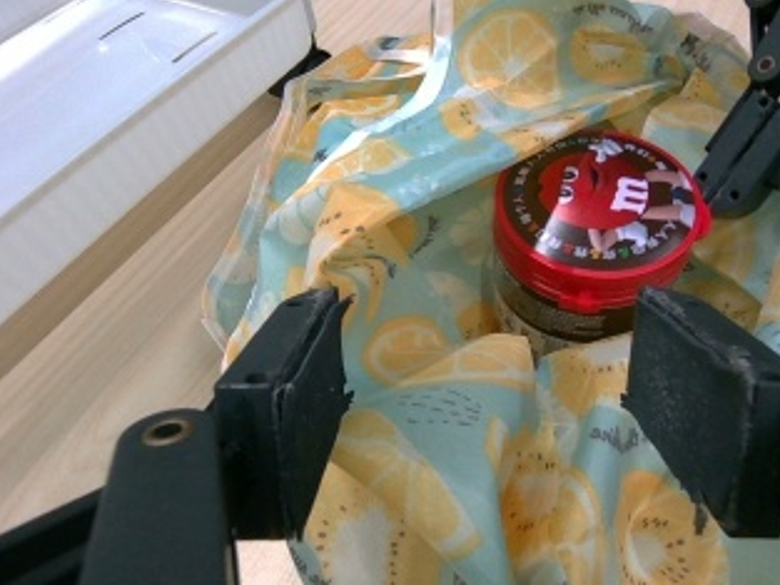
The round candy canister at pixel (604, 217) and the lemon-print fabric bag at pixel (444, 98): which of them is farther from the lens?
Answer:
The lemon-print fabric bag lies farther out.
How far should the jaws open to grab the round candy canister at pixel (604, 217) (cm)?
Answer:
About 7 cm.
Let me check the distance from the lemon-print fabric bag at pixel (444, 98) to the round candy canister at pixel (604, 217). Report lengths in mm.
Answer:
~84 mm
